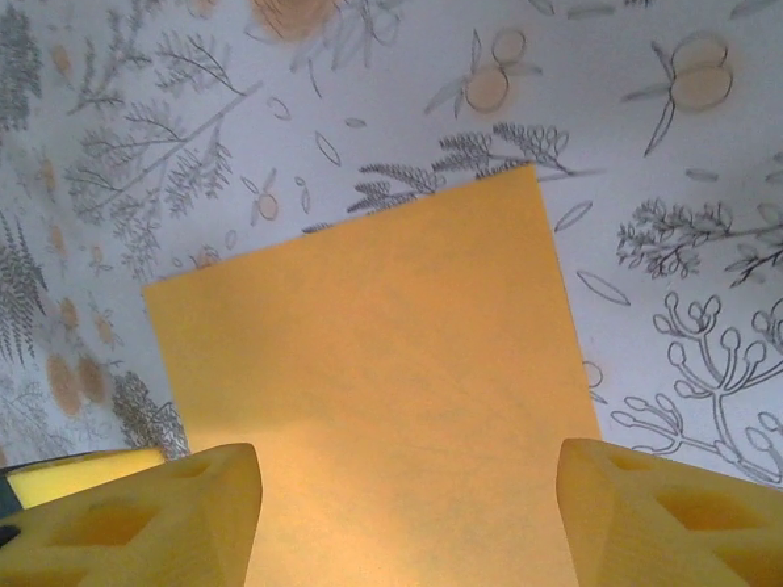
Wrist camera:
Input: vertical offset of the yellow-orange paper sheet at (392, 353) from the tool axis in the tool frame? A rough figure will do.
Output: Down by 2 cm.
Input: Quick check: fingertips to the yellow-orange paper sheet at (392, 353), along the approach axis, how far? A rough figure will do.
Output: Approx. 7 cm.
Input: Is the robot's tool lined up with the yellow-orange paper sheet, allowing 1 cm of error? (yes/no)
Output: No.
